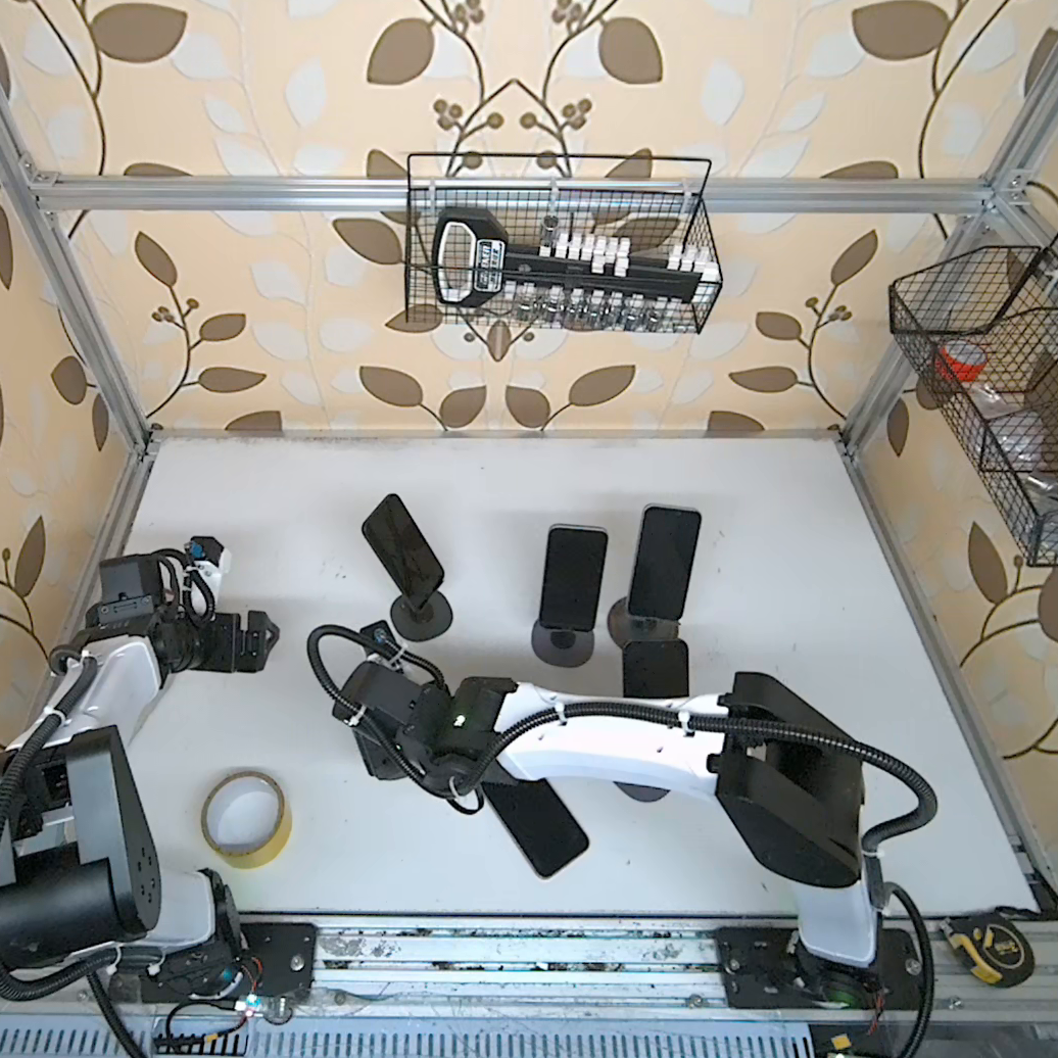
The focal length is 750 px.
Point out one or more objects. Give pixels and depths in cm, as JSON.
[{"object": "back right phone stand", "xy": [626, 627], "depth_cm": 99.4}, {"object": "back middle phone stand", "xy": [565, 646], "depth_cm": 98.8}, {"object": "red cap plastic bottle", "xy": [956, 357], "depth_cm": 88.4}, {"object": "back wire basket", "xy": [592, 243], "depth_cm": 82.5}, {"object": "yellow black tape measure", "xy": [997, 953], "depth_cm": 73.7}, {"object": "yellow tape roll", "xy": [263, 856], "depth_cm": 82.2}]
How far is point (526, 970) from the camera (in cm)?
76.8
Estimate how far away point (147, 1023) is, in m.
0.724
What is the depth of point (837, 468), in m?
1.189
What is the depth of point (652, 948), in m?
0.768
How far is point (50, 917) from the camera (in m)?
0.431
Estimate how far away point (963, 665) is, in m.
1.014
